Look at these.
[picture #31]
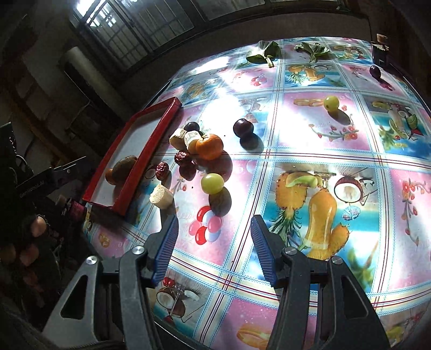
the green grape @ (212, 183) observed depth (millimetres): 177
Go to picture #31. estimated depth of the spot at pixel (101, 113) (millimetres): 1435
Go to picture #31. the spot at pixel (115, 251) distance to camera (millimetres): 206
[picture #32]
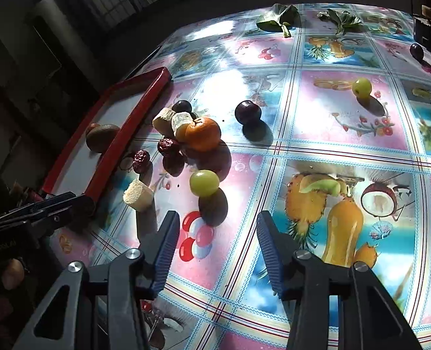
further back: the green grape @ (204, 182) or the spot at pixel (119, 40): spot at pixel (119, 40)
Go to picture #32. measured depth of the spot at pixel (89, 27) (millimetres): 1314
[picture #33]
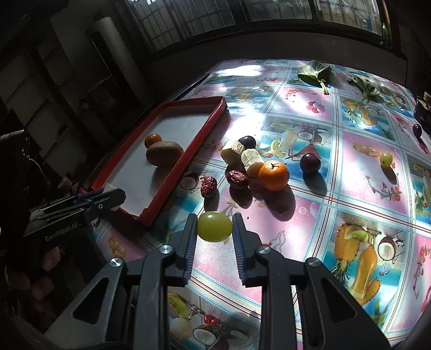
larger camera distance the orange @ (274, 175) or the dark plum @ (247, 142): dark plum
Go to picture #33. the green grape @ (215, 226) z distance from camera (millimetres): 111
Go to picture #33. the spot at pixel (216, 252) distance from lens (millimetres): 166
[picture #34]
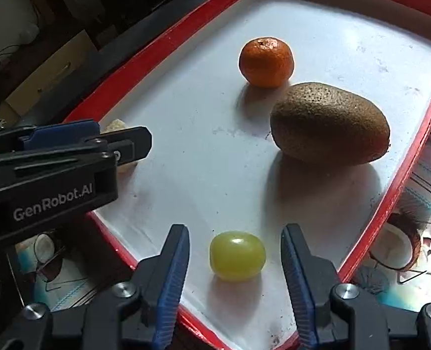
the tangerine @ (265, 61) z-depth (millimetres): 179
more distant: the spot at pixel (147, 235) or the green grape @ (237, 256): spot at pixel (147, 235)
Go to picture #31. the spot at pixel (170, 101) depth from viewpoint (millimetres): 369
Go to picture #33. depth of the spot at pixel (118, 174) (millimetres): 321
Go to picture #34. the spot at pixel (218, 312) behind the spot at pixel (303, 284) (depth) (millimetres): 53
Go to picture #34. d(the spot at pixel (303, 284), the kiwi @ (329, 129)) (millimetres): 75
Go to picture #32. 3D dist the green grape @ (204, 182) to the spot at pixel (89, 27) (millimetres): 2241
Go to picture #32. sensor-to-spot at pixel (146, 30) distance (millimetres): 1290
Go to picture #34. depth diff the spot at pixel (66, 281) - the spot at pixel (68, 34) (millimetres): -1231
